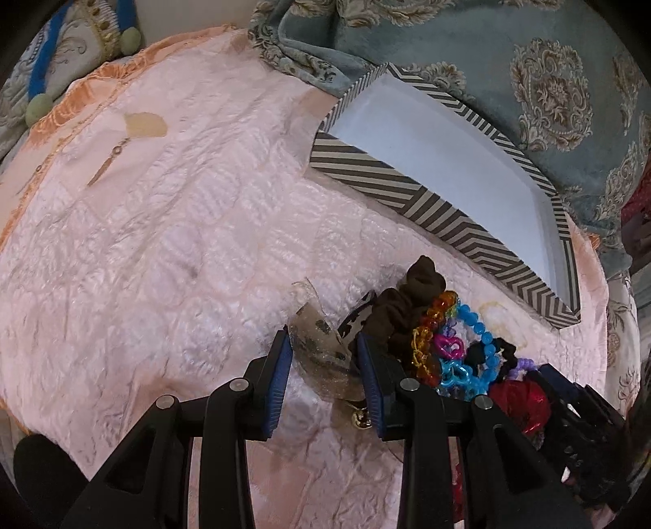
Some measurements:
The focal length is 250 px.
Report the depth value at the point at (496, 342). Answer in inches. Answer in a sentence. I'd estimate 5.9 inches.
please estimate depth for the point at (353, 87)
Answer in inches. Tell me briefly. Looks like 7.2 inches.
The point at (433, 311) — depth, in inches? Tell me briefly. 4.6 inches from the camera.
Where along the depth axis is the point at (330, 94), counting from the camera, in inches? Tell me briefly. 9.4 inches, roughly.
Please report the distance between the lens and the point at (246, 359). Answer in inches. Answer in a sentence. The camera is 4.4 inches from the point at (246, 359).
Next, the distance between the point at (499, 101) and the point at (330, 94). Answer in inches. Answer in a sentence. It comes to 9.9 inches.
Estimate the camera's range to the point at (188, 108). Answer in inches. Tell me briefly. Somewhere near 6.9 inches.
So how far away from us is the point at (499, 101) in this picture, in inches? Tell me briefly. Roughly 9.2 inches from the viewpoint.
